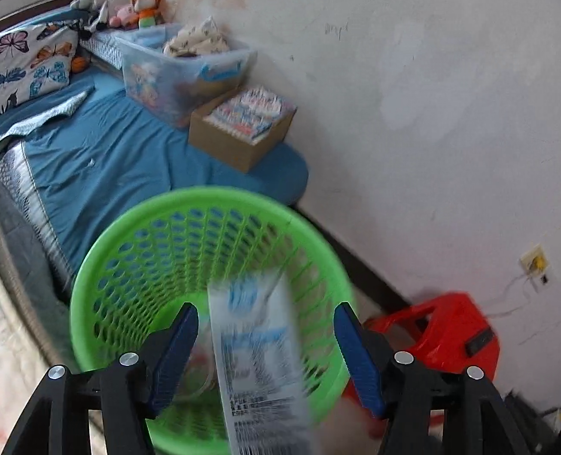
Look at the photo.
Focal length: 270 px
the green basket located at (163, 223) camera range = 27.4 centimeters
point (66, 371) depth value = 5.5 centimeters
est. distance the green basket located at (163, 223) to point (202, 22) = 92.7 centimeters
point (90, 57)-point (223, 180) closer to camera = point (223, 180)
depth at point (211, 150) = 69.5 centimeters
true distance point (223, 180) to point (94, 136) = 44.7 centimeters
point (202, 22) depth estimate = 74.9 centimeters
